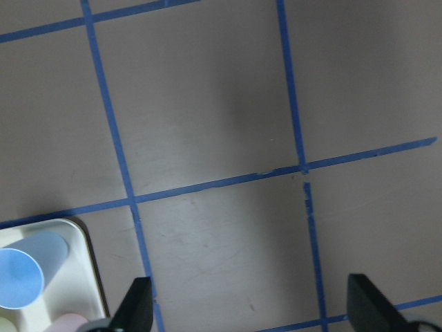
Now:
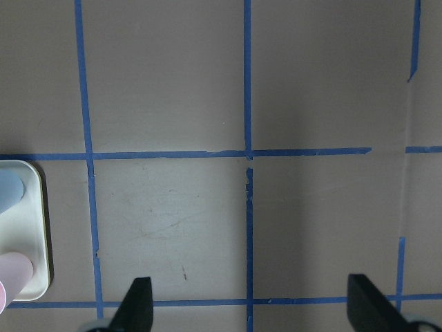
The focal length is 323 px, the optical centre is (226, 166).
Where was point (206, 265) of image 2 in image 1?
[274, 291]
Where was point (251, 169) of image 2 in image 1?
[308, 184]
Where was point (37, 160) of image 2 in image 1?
[77, 215]
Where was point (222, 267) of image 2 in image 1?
[290, 291]
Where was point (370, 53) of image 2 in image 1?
[422, 36]
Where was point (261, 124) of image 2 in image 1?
[312, 134]
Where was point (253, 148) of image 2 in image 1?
[307, 161]
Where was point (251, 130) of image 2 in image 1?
[302, 142]
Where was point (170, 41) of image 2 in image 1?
[199, 60]
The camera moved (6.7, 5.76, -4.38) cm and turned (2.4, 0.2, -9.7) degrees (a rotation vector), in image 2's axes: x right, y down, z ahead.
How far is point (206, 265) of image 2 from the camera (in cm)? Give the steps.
In image 1: (274, 291)
Lens distortion: small
Corrected for the turn = (274, 291) rotated by (-2.4, -0.2, 9.7) degrees = (250, 313)
Shift in y = 313 − 265 = 48 px
Pixels from centre = 313 − 166 = 147 px
Depth = (focal length × move down − pixels from centre × move ahead) ÷ shift = (323 × 5.76 − 147 × (-4.38)) ÷ 48 = (1860.48 − (-643.86)) ÷ 48 = 2504.34 ÷ 48 = 52.2 cm
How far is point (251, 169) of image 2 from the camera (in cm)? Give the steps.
In image 1: (308, 184)
Lens distortion: small
Corrected for the turn = (308, 184) rotated by (-2.4, -0.2, 9.7) degrees = (302, 211)
Shift in x = 302 − 251 = 51 px
Pixels from centre = 302 − 226 = 76 px
Depth = (focal length × move right − pixels from centre × move ahead) ÷ shift = (323 × 6.7 − 76 × (-4.38)) ÷ 51 = (2164.1 − (-332.88)) ÷ 51 = 2496.98 ÷ 51 = 49.0 cm
